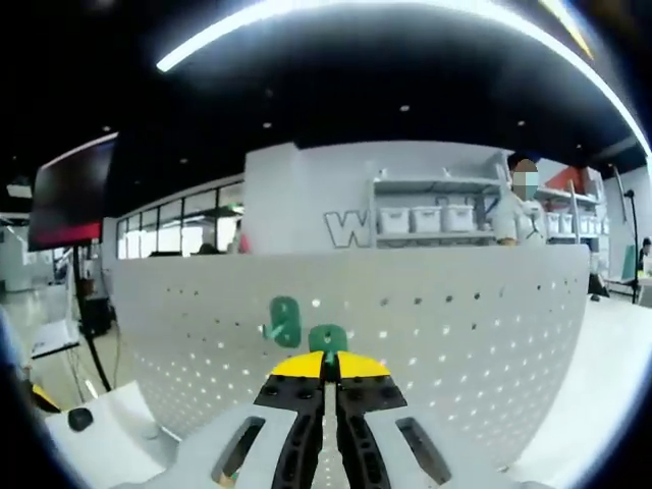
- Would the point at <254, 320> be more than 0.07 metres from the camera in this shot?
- Yes.
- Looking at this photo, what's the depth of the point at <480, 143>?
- 2.29 metres.
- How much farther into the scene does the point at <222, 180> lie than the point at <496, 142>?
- 1.42 metres.
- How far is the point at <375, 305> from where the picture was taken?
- 0.16 metres.
